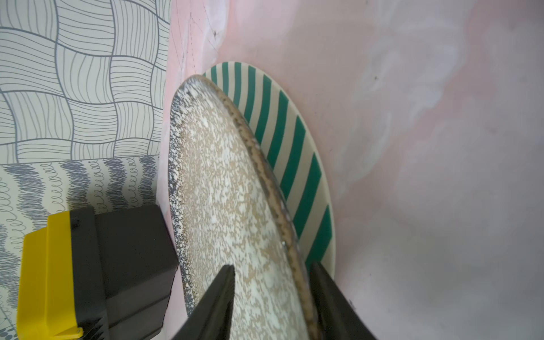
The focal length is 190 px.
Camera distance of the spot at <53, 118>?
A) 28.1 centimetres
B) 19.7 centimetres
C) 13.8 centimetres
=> A) 28.1 centimetres
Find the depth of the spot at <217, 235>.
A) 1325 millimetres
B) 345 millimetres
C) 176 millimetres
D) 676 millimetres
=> C) 176 millimetres
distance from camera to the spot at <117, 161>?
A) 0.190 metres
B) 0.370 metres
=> B) 0.370 metres
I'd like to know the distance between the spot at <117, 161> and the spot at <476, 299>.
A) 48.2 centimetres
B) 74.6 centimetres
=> A) 48.2 centimetres
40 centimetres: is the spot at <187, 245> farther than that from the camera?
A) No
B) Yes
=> A) No
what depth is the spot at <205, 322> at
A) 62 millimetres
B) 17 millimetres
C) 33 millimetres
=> A) 62 millimetres
